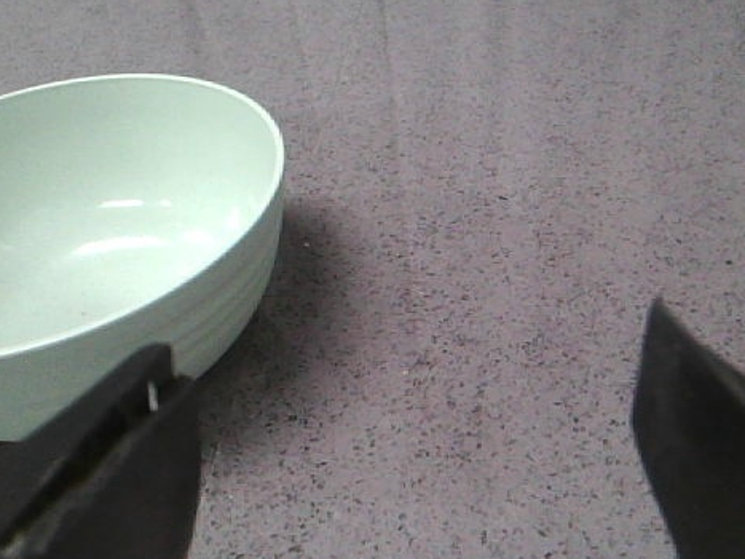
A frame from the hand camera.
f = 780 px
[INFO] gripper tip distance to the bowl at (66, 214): 35.4 centimeters
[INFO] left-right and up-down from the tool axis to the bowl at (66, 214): left 18.1 centimeters and down 9.5 centimeters
